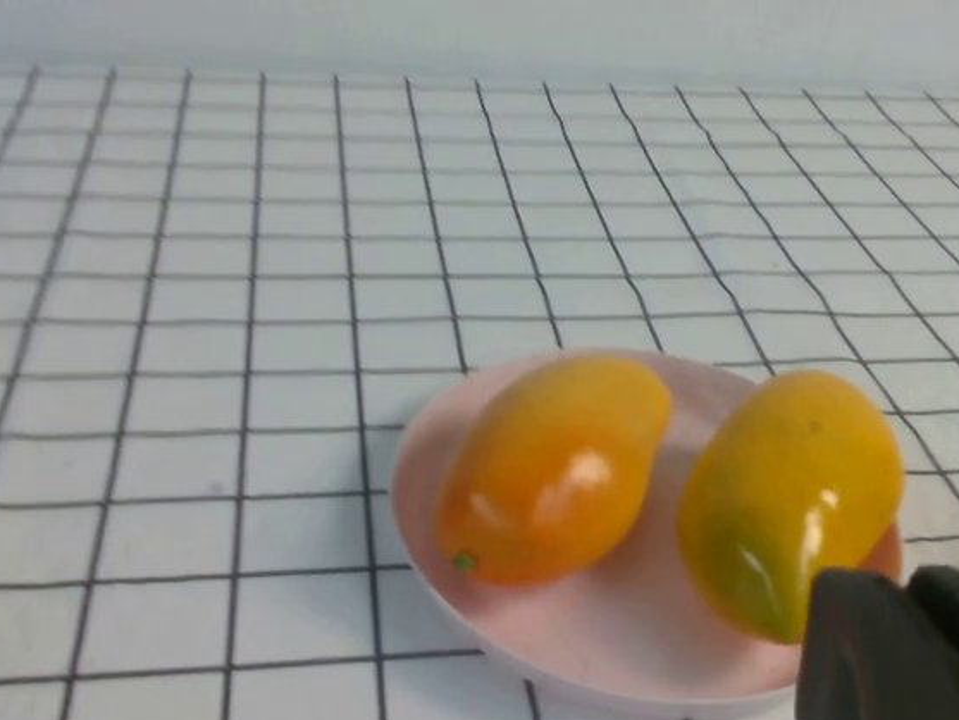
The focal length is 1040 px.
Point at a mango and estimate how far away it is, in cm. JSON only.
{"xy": [548, 472], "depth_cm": 33.6}
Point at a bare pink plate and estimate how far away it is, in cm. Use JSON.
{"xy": [620, 636], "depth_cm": 35.3}
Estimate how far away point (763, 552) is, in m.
0.321
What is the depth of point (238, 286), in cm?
50.8
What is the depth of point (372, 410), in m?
0.442
